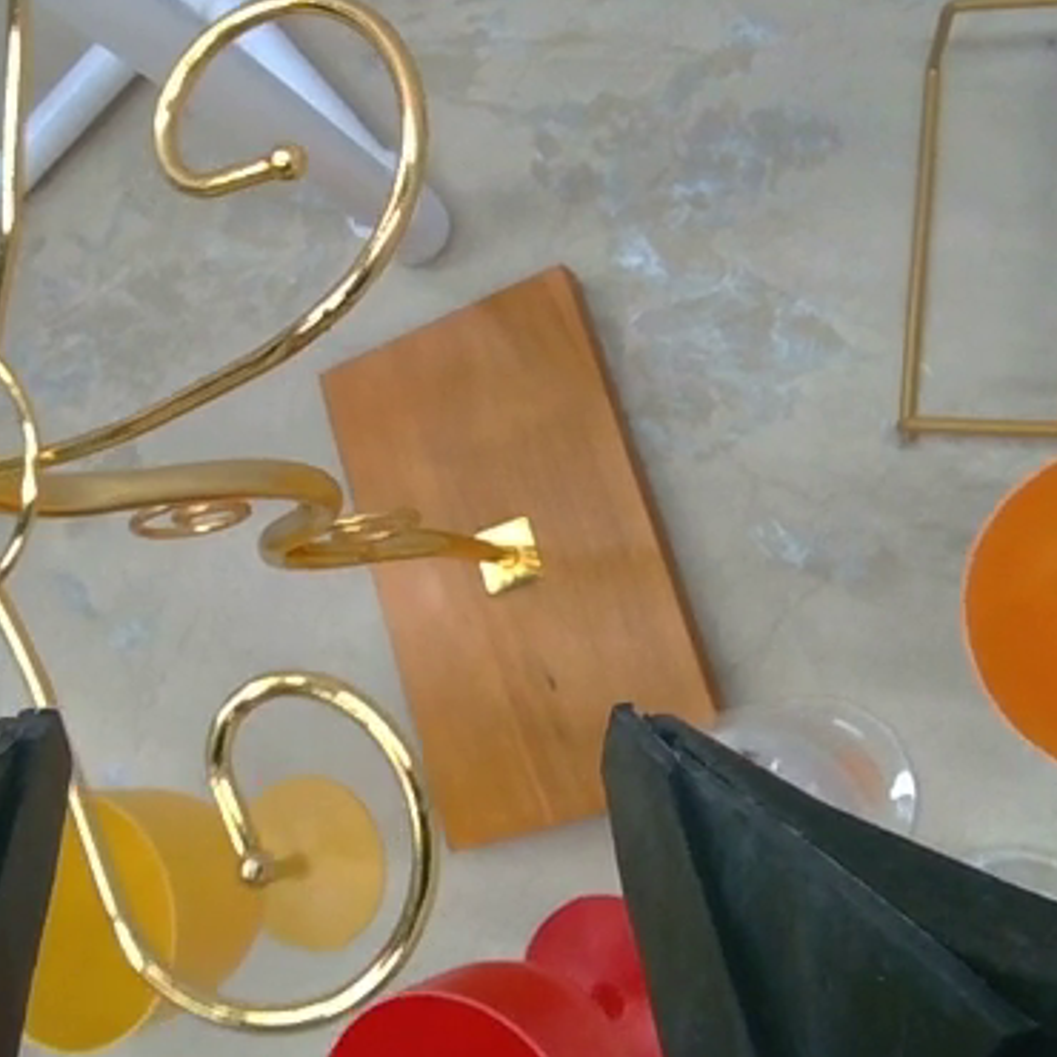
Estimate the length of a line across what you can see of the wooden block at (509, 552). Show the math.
Real span ≈ 20.9 cm
Opposite edges: (431, 325), (598, 812)
Apparent span = √((598 − 431)² + (812 − 325)²) = 515 px
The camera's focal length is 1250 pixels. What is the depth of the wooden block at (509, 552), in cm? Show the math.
Distance = focal length × real span ÷ apparent span = 1250 × 20.9 ÷ 515 = 50.7 cm
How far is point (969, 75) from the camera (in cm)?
46.7
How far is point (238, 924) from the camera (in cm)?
42.3
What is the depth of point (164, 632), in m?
0.596
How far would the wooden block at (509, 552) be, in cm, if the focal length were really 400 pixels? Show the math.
Distance = focal length × real span ÷ apparent span = 400 × 20.9 ÷ 515 = 16.2 cm
